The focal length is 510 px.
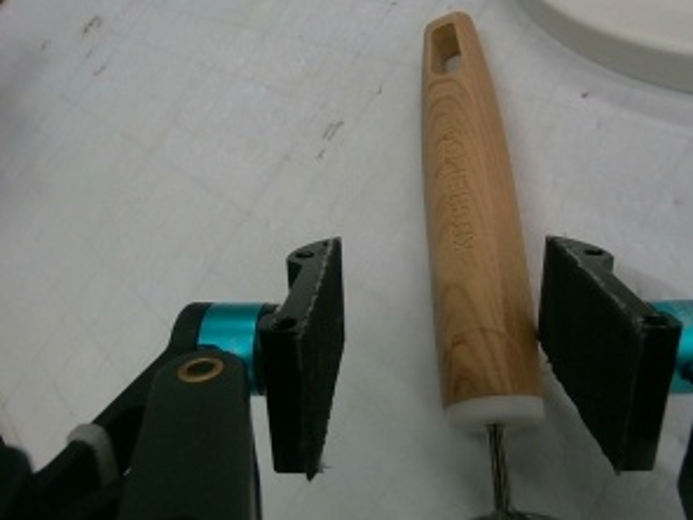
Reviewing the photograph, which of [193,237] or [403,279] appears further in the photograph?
[193,237]

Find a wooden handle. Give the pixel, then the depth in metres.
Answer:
(471, 226), 0.117 metres

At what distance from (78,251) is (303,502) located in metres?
0.160

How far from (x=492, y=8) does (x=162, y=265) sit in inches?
5.77

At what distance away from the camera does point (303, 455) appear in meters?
0.076

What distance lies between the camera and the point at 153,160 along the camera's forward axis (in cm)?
22.7

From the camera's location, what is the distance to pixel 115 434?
6.9cm

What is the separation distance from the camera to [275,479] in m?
0.137

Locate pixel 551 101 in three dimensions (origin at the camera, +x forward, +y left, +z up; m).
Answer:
(0.135, -0.056, 0.043)

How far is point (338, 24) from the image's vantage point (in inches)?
7.73

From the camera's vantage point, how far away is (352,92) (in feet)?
0.583

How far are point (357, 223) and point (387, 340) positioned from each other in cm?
3.9

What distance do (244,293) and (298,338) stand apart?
0.100 meters

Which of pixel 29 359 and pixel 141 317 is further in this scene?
pixel 29 359

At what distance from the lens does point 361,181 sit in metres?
0.160

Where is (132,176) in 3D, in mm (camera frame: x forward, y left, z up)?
(231, 93, 37)

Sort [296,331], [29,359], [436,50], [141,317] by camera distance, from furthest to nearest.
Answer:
[29,359] → [141,317] → [436,50] → [296,331]

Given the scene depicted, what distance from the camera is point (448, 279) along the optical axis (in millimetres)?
115
